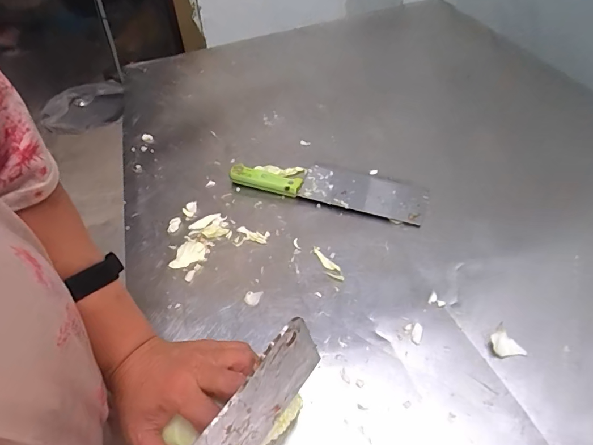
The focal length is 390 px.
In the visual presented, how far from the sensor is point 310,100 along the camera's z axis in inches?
30.75

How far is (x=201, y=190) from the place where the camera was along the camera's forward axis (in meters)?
0.60

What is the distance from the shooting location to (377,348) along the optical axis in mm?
420

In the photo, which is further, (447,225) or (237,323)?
(447,225)

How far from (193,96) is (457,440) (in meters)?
0.71

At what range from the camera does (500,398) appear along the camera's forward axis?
14.92 inches

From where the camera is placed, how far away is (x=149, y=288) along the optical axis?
0.48m

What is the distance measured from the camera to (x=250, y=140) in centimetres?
67.3

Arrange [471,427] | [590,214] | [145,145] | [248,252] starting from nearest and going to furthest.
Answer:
[471,427] → [248,252] → [145,145] → [590,214]

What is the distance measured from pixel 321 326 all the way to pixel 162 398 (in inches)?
7.45

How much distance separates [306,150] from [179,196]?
21.9 centimetres

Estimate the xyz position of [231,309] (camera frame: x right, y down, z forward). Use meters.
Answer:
(-0.077, 0.101, 0.455)

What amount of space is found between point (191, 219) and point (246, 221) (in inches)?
3.19

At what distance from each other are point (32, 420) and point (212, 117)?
605 millimetres

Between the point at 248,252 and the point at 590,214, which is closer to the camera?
the point at 248,252

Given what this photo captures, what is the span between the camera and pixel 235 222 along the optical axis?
0.55m

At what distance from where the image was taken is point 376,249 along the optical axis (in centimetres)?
50.9

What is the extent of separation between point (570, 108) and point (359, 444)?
780mm

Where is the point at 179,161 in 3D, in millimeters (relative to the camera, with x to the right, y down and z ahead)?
(-194, -102, 648)

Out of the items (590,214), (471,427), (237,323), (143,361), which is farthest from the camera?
(590,214)

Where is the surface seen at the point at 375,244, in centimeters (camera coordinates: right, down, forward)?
(10.5, 2.9, 51.5)

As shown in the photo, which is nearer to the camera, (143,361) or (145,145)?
(143,361)

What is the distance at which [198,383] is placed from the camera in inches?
12.23
